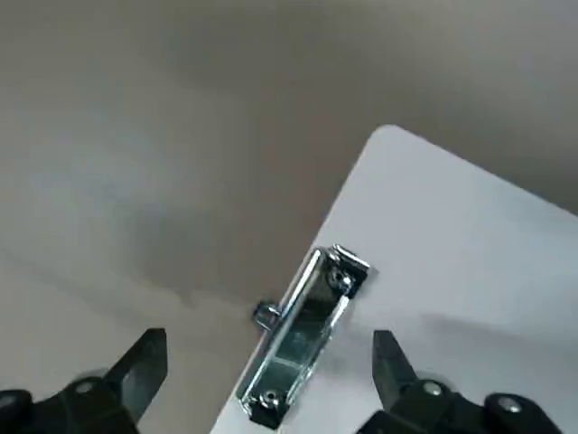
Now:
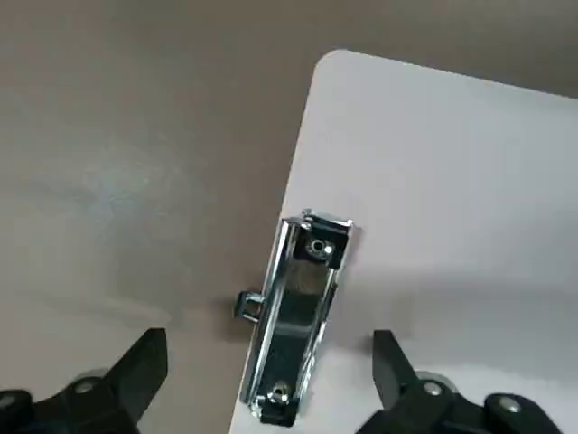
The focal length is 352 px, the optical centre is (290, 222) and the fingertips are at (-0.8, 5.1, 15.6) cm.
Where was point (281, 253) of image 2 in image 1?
[308, 275]
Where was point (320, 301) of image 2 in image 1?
[329, 323]
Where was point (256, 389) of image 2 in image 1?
[252, 390]
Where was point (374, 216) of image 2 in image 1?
[391, 264]
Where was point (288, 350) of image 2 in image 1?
[289, 361]
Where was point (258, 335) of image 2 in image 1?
[266, 343]
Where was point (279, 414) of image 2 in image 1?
[268, 416]
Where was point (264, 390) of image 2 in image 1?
[258, 392]
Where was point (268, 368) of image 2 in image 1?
[267, 375]
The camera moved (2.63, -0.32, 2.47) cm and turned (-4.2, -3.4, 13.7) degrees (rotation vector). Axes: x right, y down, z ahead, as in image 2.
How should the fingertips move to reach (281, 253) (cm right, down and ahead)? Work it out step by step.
Same point in image 1: (308, 275)
Lens distortion: small
With the camera's turn undone = (308, 275) rotated by (4.2, 3.4, -13.7) degrees = (338, 241)
Disparity in x = 338 − 281 = 57 px
Pixels from centre = 338 − 290 = 48 px
Depth = (focal length × move right − pixels from centre × move ahead) / disparity = (352 × 2.63 − 48 × 2.47) / 57 = (925.76 − 118.56) / 57 = 807.2 / 57 = 14.2 cm
Right of the camera = (x − centre x) × depth / focal length = (281 − 290) × 14.2 / 352 = -0.4 cm
Down from the camera = (y − centre y) × depth / focal length = (253 − 222) × 14.2 / 352 = 1.3 cm
Offset = (right, down, depth) − fingertips = (-0.4, 1.3, 14.2) − (-0.8, 5.1, 15.6) = (0.4, -3.8, -1.4) cm
If I closed now, would that point be between the fingertips? no
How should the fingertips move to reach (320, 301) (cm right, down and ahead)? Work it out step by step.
Same point in image 1: (329, 323)
Lens distortion: small
With the camera's turn undone = (329, 323) rotated by (4.2, 3.4, -13.7) degrees = (369, 282)
Disparity in x = 369 − 320 = 49 px
Pixels from centre = 369 − 290 = 79 px
Depth = (focal length × move right − pixels from centre × move ahead) / disparity = (352 × 2.63 − 79 × 2.47) / 49 = (925.76 − 195.13) / 49 = 730.63 / 49 = 14.9 cm
Right of the camera = (x − centre x) × depth / focal length = (320 − 290) × 14.9 / 352 = 1.3 cm
Down from the camera = (y − centre y) × depth / focal length = (301 − 222) × 14.9 / 352 = 3.3 cm
Offset = (right, down, depth) − fingertips = (1.3, 3.3, 14.9) − (-0.8, 5.1, 15.6) = (2.1, -1.8, -0.7) cm
If I closed now, would that point be between the fingertips? maybe
